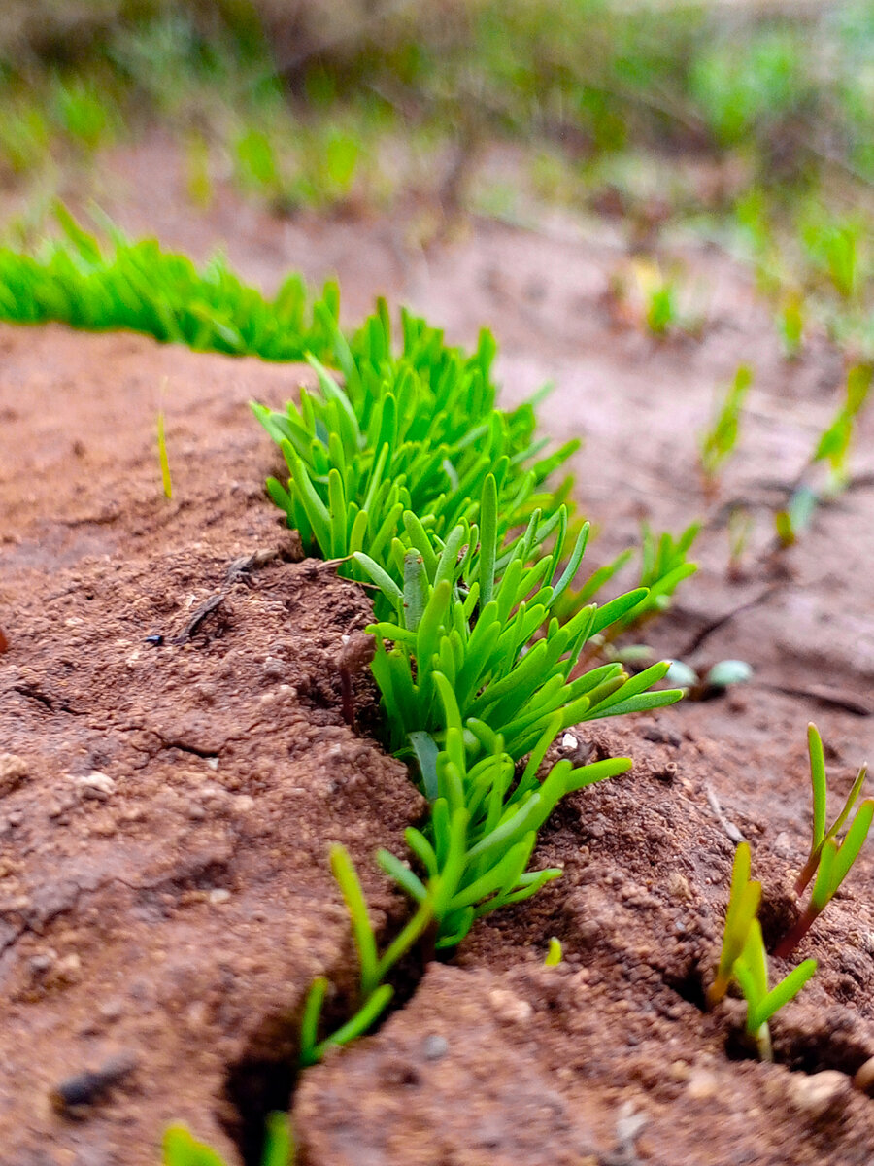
deeper of the cluster of green sprouts at (x=458, y=624) and the small pebble in soil at (x=91, y=1084): The cluster of green sprouts.
the cluster of green sprouts at (x=458, y=624) breadth: 1.3 inches.
